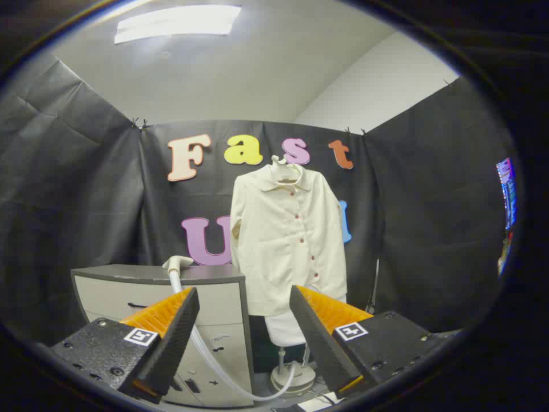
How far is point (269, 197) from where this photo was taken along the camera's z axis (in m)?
0.695

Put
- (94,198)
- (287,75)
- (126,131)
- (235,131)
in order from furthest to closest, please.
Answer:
(287,75) > (235,131) > (126,131) > (94,198)

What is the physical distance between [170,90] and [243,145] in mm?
1552

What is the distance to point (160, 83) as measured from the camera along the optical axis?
4.550 feet

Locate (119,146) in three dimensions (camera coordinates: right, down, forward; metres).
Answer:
(-0.830, -0.400, 0.716)

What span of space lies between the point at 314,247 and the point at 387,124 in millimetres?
1288

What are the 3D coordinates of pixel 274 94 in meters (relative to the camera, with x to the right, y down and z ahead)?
(0.073, -1.727, 2.107)

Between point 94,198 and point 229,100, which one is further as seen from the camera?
point 229,100

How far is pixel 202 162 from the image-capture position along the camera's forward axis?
39.92 inches

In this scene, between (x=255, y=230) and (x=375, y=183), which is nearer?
(x=255, y=230)

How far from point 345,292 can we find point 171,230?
35.91 inches

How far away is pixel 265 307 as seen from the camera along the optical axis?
1.739ft

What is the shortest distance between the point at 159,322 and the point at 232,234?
55.0 centimetres

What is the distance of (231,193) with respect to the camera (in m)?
1.040

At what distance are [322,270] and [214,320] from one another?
0.431 m

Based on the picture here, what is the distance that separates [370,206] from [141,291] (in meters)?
1.374

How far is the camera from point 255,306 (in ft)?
1.731

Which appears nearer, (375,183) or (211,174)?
(211,174)

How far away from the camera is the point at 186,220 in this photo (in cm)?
93.6

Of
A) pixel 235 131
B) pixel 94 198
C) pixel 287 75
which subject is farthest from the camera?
pixel 287 75

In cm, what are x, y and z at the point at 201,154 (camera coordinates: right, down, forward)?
(-42.3, -35.8, 100.8)

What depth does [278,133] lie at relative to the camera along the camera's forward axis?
4.078ft

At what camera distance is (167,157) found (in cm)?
94.1
